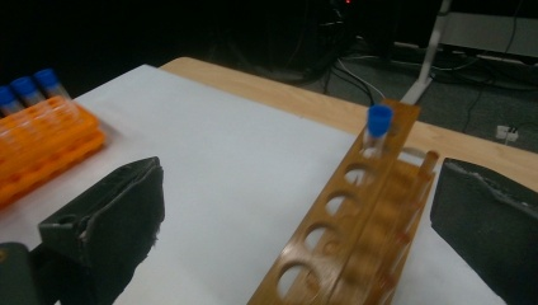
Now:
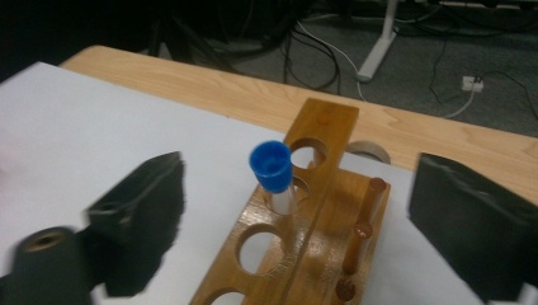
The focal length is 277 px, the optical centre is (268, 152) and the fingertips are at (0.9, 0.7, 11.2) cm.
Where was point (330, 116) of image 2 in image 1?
[401, 108]
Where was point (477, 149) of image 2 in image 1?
[506, 162]
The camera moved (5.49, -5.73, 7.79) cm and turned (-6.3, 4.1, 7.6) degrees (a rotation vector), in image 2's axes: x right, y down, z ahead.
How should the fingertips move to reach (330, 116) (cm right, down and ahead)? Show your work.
Same point in image 1: (401, 108)
Lens distortion: small
With the camera's turn undone = (401, 108) rotated by (6.3, -4.1, -7.6) degrees = (372, 62)
Disparity in y = 62 - 116 = -54 px
Pixels from centre = 62 - 152 = -90 px
Depth = (focal length * move down - pixels from centre * move ahead) / disparity = (277 * (-5.73) - (-90) * 7.79) / (-54) = (-1587.21 - (-701.1)) / (-54) = -886.11 / (-54) = 16.4 cm
Right of the camera = (x - centre x) * depth / focal length = (330 - 268) * 16.4 / 277 = 3.7 cm
Down from the camera = (y - centre y) * depth / focal length = (116 - 152) * 16.4 / 277 = -2.1 cm
Offset = (right, down, depth) - fingertips = (3.7, -2.1, 16.4) - (0.9, 0.7, 11.2) = (2.8, -2.8, 5.2) cm
Between the fingers? no
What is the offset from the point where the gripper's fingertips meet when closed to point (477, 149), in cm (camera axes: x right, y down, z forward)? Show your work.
Same point in image 1: (506, 162)
Lens distortion: small
With the camera's turn undone = (506, 162) rotated by (6.3, -4.1, -7.6) degrees = (473, 103)
Disparity in y = 103 - 149 = -46 px
Pixels from centre = 103 - 152 = -49 px
Depth = (focal length * move down - pixels from centre * move ahead) / disparity = (277 * (-5.73) - (-49) * 7.79) / (-46) = (-1587.21 - (-381.71)) / (-46) = -1205.5 / (-46) = 26.2 cm
Right of the camera ≈ 20.0 cm
Down from the camera ≈ -0.3 cm
Offset = (right, down, depth) - fingertips = (20.0, -0.3, 26.2) - (0.9, 0.7, 11.2) = (19.1, -1.0, 15.0) cm
Between the fingers? no
